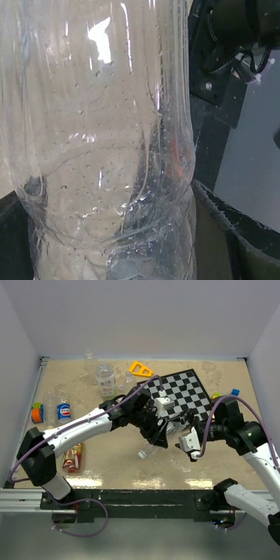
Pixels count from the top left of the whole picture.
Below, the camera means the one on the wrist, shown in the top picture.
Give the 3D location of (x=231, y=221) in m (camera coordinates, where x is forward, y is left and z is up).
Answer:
(0.093, -0.026, -0.023)

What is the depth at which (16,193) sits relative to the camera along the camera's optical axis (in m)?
0.119

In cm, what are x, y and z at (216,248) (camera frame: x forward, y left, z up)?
(9.2, -2.1, -3.0)

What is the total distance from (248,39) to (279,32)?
6.0 centimetres

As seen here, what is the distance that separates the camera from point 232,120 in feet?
1.443

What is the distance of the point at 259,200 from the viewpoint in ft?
1.577

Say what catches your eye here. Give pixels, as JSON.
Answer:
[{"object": "clear unlabelled bottle", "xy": [102, 94]}]

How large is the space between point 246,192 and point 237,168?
0.130 ft

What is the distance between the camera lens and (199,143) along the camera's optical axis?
40.6 cm

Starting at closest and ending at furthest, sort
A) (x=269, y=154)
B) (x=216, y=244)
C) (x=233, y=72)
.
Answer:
1. (x=216, y=244)
2. (x=233, y=72)
3. (x=269, y=154)

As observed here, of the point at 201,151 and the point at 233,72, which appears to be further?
the point at 233,72

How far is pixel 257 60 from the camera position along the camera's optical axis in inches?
17.21

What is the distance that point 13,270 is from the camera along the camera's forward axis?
0.335ft

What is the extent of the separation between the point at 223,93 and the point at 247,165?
112 mm

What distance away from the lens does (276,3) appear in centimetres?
29.9

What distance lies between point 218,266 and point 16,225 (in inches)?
2.49

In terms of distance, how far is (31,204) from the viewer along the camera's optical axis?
4.64 inches
